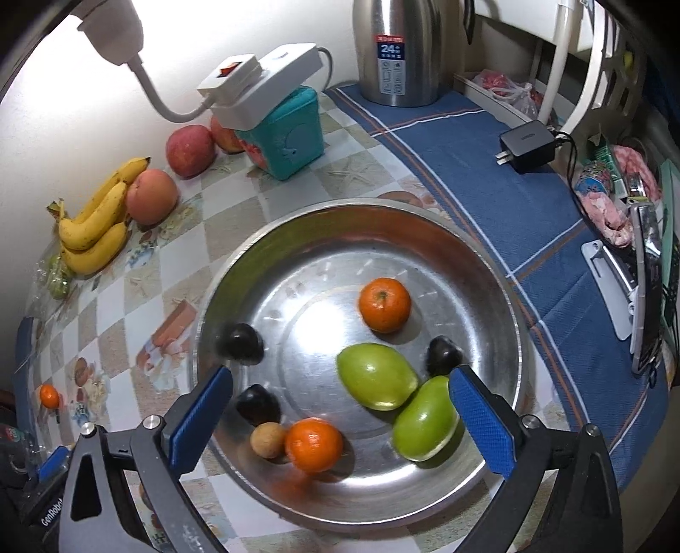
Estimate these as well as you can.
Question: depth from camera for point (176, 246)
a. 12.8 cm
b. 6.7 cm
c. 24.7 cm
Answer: c

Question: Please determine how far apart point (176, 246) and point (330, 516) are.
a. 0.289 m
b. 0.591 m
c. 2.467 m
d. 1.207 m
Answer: a

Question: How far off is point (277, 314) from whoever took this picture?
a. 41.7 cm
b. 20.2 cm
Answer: b

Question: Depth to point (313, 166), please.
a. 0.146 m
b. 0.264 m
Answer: b

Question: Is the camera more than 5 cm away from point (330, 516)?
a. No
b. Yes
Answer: b

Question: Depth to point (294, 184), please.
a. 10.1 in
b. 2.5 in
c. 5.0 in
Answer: a

